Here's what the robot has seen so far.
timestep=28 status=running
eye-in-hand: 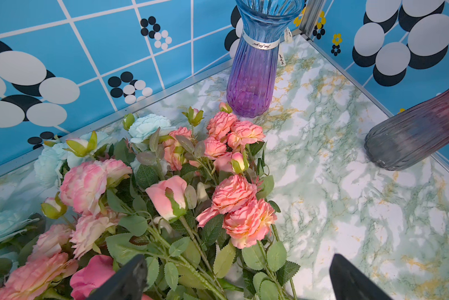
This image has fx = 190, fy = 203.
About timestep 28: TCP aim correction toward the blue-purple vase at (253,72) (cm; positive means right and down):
(+3.5, -6.3)
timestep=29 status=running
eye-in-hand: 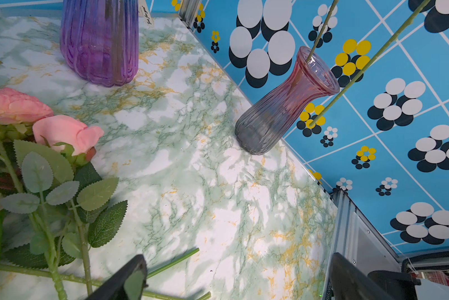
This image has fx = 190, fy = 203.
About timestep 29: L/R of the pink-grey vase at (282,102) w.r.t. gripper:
right
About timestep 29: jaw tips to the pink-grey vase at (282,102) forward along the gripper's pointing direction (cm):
30.7
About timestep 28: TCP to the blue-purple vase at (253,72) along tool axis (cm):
31.0
